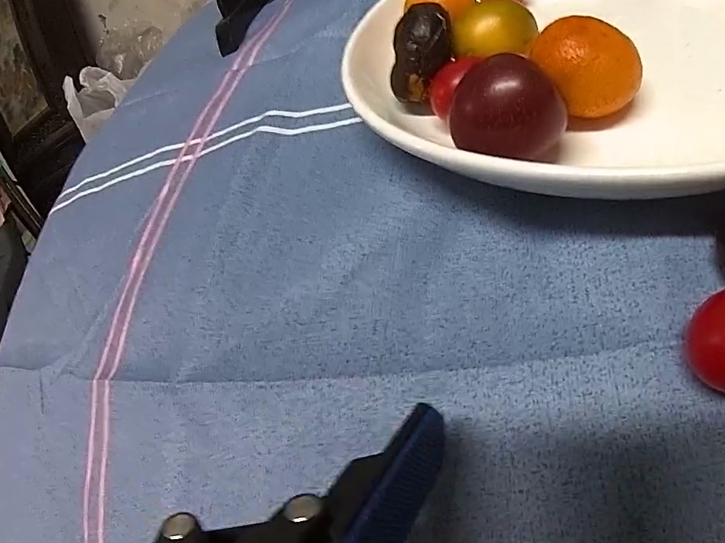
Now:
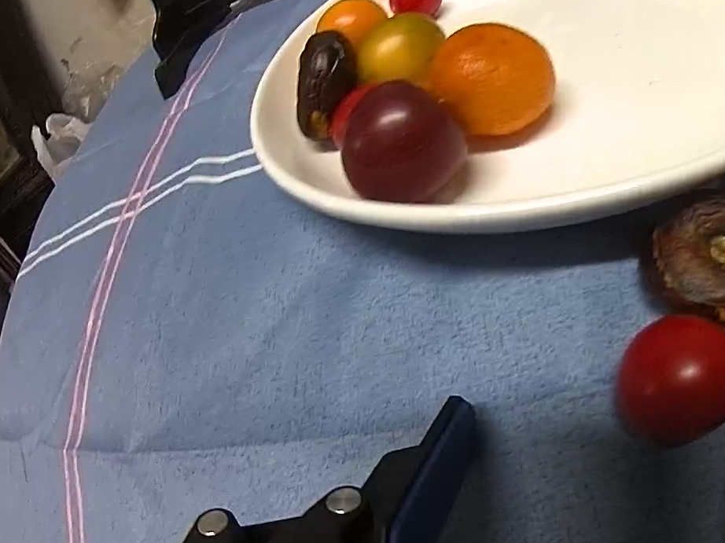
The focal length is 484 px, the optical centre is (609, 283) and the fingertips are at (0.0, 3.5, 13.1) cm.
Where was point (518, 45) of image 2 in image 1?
[615, 39]
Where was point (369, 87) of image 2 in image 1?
[473, 58]
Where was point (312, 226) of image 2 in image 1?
[398, 181]
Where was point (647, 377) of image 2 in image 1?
[719, 335]
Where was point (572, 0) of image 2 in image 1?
[643, 7]
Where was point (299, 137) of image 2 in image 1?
[391, 97]
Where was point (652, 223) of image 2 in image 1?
out of view
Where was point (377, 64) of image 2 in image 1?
[474, 40]
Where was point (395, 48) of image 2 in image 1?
[492, 27]
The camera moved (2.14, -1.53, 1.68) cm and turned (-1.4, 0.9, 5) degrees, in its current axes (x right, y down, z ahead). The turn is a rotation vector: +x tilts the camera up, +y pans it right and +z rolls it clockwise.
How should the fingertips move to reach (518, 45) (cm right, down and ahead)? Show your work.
In image 1: (615, 39)
Lens distortion: too large to triangulate
Depth ≈ 14.6 cm
Right of the camera ≈ -3.0 cm
Down from the camera ≈ -8.0 cm
Offset = (right, down, depth) − fingertips = (-3.0, -8.0, 14.6) − (0.0, 3.5, 13.1) = (-3.0, -11.5, 1.5) cm
If I closed now, would that point be between the fingertips? no
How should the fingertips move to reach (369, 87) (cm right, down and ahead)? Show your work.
In image 1: (473, 58)
Lens distortion: too large to triangulate
Depth ≈ 14.4 cm
Right of the camera ≈ -8.4 cm
Down from the camera ≈ -6.9 cm
Offset = (right, down, depth) − fingertips = (-8.4, -6.9, 14.4) − (0.0, 3.5, 13.1) = (-8.4, -10.4, 1.3) cm
If I closed now, would that point be between the fingertips? no
